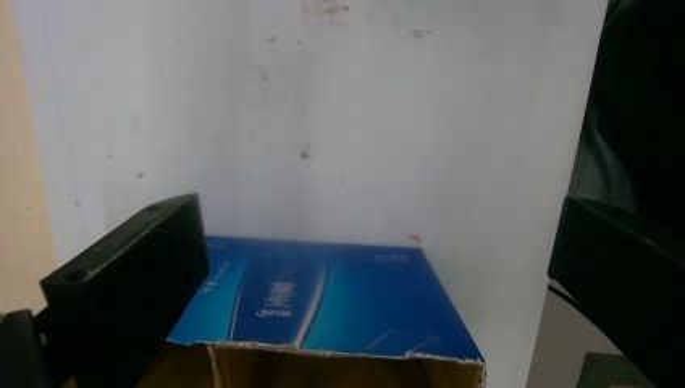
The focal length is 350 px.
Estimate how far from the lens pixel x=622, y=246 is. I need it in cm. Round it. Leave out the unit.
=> 7
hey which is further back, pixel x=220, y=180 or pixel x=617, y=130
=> pixel x=617, y=130
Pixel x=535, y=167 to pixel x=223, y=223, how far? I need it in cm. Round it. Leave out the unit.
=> 30
